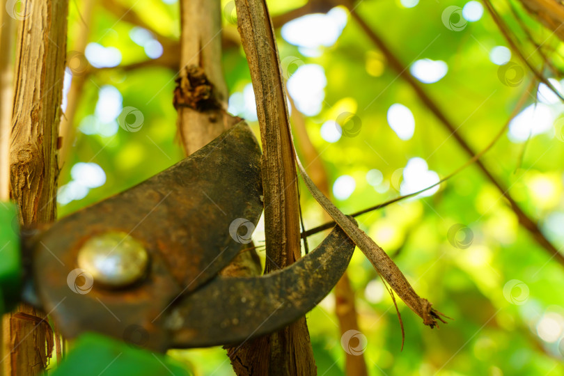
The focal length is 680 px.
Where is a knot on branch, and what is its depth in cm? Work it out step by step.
Location: (195, 90)
Opposite edges: (180, 72), (210, 108)
Apparent span = sqrt((210 - 180)^2 + (108 - 72)^2) = 47 px
Real span ≈ 1.7 cm
Distance from the camera = focal length * real span / apparent span = 680 * 1.7 / 47 = 24.6 cm
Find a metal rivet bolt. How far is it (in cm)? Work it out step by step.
Location: (113, 258)
Opposite edges: (78, 253), (147, 263)
Apparent span = sqrt((147 - 78)^2 + (263 - 253)^2) = 70 px
Real span ≈ 1.6 cm
Distance from the camera = focal length * real span / apparent span = 680 * 1.6 / 70 = 15.5 cm
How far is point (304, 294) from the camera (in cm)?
16.8
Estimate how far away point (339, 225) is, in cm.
18.7
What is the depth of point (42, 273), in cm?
15.5
